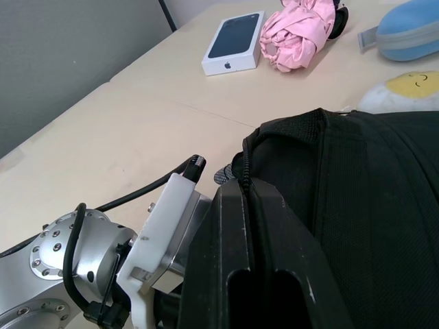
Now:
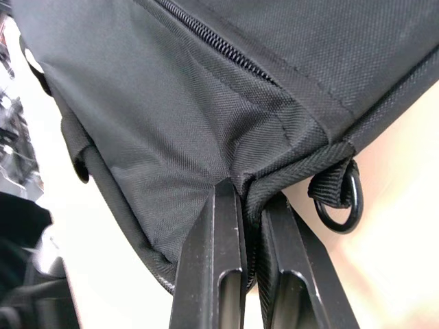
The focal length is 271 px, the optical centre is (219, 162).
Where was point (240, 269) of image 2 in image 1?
on the gripper
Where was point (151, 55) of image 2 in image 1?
out of view
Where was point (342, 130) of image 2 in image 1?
moved
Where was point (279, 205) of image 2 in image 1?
on the gripper
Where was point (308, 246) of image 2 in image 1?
on the gripper
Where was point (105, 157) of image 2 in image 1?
out of view
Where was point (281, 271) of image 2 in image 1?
on the gripper
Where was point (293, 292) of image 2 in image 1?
on the gripper
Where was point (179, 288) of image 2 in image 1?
on the gripper
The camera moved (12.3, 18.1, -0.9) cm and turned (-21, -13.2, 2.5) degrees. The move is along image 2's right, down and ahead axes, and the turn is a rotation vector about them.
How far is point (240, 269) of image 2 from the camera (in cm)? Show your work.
Match in image 1: it moves with the camera, so can't triangulate
Estimated depth ≈ 5.8 cm
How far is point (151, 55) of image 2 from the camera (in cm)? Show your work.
Match in image 1: out of view, so can't triangulate
Estimated depth ≈ 13.4 cm
